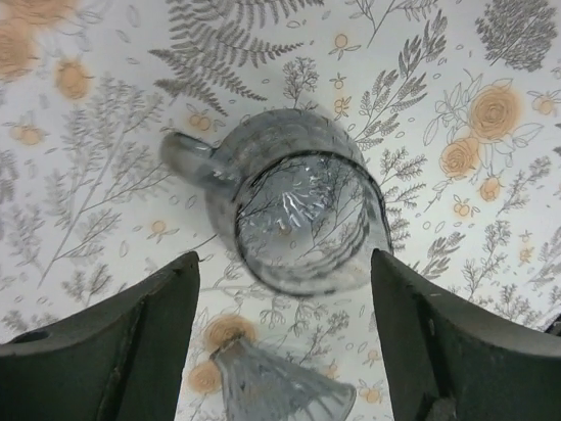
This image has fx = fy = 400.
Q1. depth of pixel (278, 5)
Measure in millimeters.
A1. 254 mm

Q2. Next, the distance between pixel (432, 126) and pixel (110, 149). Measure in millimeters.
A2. 225 mm

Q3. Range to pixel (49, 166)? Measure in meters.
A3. 0.262 m

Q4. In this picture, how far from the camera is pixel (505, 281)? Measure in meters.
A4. 0.332 m

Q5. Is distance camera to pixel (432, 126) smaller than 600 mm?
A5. yes

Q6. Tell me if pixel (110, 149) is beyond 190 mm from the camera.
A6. yes

